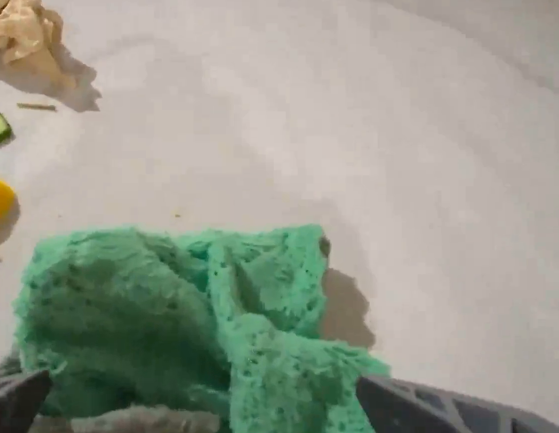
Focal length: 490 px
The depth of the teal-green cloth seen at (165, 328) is 12.6 cm.
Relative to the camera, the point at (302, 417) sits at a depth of 11.9 cm.
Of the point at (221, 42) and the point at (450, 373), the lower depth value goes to the point at (450, 373).
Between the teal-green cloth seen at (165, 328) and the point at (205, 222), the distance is 7.7 cm.
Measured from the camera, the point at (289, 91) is 29.2 cm away.
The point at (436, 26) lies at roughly 43.1 cm from the camera.
